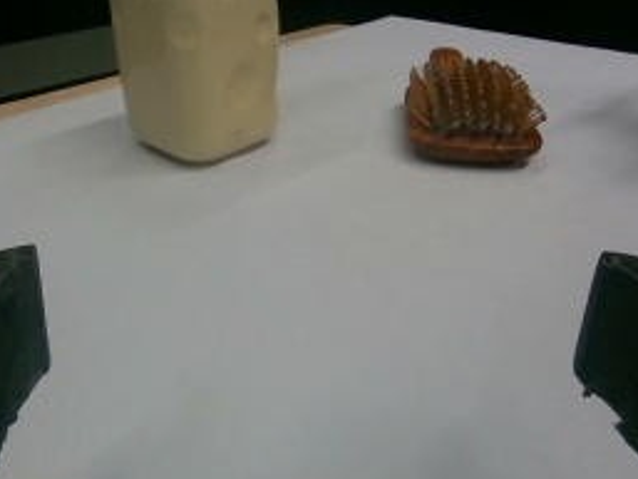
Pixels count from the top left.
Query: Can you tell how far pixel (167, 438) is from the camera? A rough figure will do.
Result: 0.17 m
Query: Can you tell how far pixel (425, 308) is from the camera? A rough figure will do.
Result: 0.23 m
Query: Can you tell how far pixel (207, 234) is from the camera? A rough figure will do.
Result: 0.27 m
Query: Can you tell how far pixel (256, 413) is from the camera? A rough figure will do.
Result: 0.18 m
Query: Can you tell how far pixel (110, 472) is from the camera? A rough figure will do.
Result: 0.16 m
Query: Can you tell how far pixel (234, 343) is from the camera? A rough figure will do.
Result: 0.21 m
